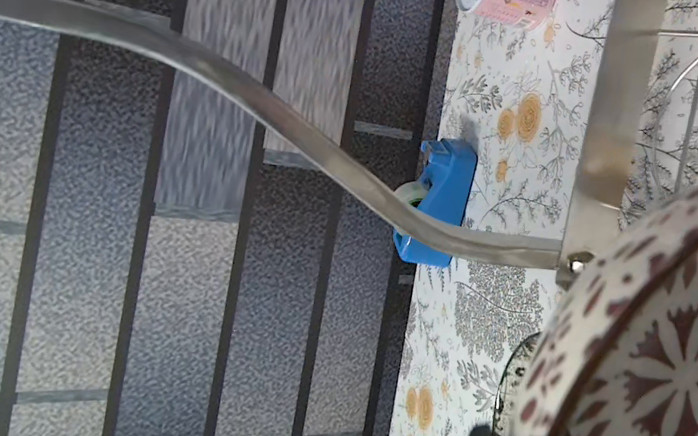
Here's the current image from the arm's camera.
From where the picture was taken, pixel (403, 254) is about 54.9 centimeters away.
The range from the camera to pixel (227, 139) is 64.3 centimeters.
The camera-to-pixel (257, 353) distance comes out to 69.0 centimeters.
